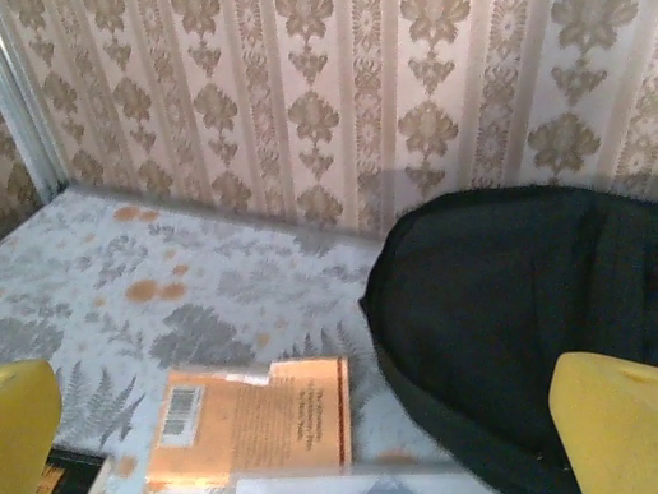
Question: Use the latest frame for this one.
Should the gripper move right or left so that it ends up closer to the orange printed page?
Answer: Left

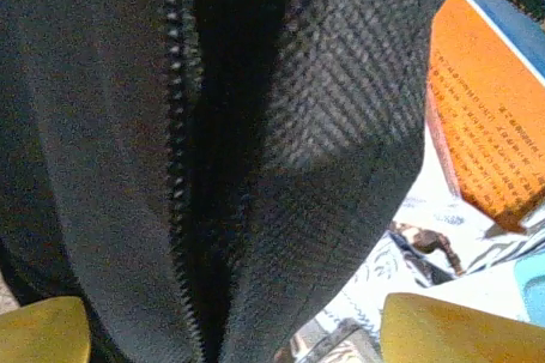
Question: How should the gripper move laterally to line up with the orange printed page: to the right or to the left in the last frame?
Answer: Right

